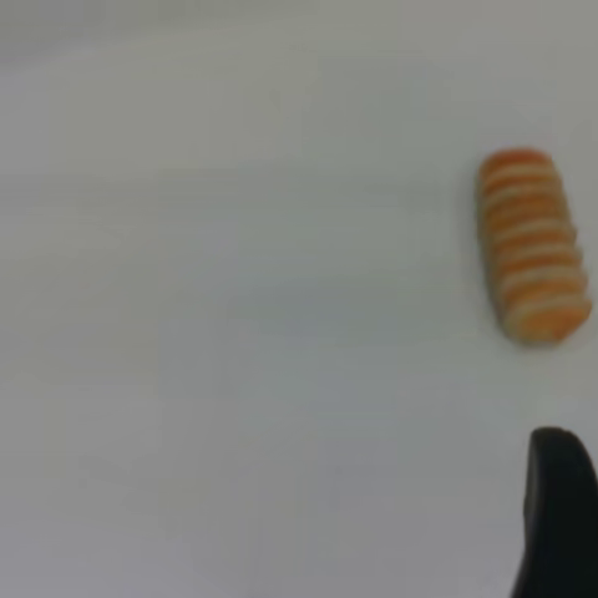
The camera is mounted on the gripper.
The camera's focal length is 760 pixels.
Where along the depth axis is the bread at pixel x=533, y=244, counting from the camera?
20.5 inches
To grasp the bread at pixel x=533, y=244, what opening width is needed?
2.6 inches
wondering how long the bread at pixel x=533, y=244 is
5.8 inches
